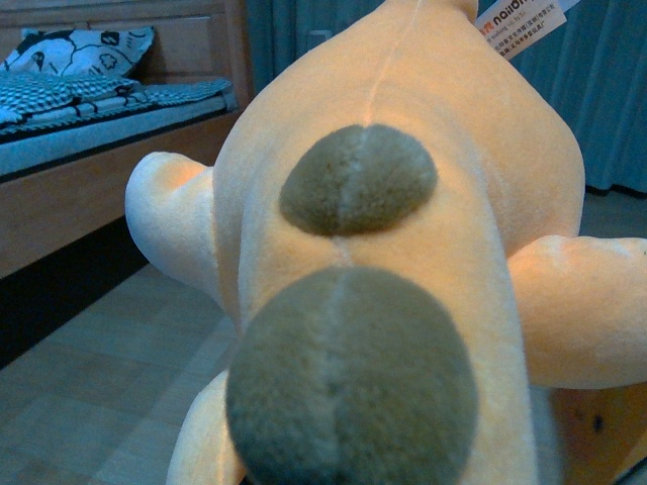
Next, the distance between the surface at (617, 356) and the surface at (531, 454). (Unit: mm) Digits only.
41
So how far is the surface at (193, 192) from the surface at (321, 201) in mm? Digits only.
67
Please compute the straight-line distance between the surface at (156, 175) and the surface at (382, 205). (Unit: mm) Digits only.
94
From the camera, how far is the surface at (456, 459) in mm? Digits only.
54
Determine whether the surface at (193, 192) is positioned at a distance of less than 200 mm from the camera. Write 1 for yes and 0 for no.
1
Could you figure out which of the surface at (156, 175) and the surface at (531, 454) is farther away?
surface at (156, 175)
